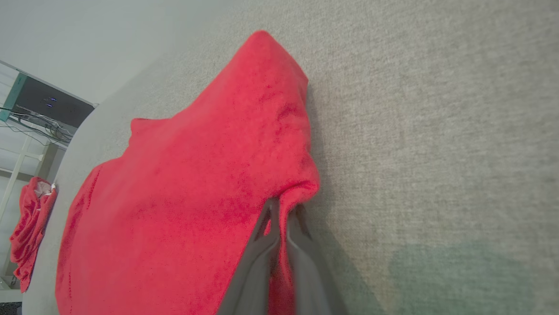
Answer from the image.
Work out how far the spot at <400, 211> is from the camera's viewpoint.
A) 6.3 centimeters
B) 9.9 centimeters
B)
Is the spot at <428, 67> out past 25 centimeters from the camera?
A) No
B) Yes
A)
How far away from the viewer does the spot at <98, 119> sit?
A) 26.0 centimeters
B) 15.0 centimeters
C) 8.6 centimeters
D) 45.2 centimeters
D)
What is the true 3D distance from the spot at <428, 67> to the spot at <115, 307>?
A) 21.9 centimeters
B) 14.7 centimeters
A)
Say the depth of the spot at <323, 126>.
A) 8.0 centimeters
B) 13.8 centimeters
B)
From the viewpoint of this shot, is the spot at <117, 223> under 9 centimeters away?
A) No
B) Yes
A)
